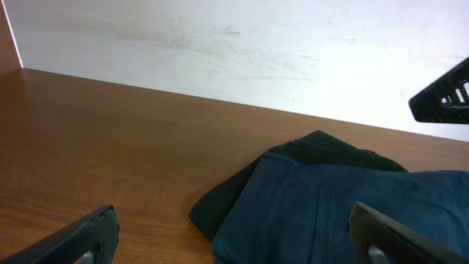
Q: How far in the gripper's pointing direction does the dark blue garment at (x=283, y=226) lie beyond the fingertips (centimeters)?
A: 12.5 centimeters
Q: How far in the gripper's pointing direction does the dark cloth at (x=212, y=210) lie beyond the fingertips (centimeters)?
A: 15.6 centimeters
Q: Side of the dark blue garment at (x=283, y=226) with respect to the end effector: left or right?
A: right
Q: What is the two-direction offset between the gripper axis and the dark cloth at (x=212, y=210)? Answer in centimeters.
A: 2.9 centimeters left / 14.8 centimeters down
